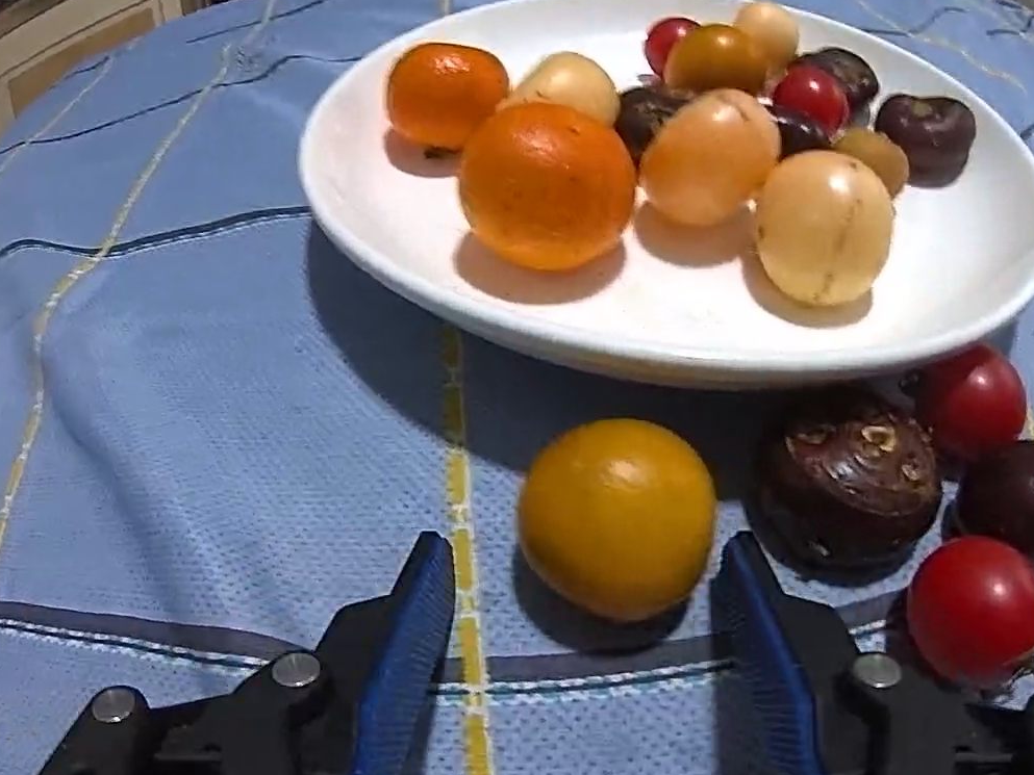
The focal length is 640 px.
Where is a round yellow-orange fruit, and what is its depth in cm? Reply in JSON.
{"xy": [616, 519], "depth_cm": 10.5}
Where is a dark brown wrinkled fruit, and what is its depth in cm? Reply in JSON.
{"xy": [848, 491], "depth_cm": 11.6}
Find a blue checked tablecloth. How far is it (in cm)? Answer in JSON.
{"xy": [179, 434], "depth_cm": 14.6}
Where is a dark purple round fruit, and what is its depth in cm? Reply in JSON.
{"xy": [1019, 498], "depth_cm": 11.1}
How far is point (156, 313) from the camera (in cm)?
18.0
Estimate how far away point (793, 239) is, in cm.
15.1
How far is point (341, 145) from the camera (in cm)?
18.6
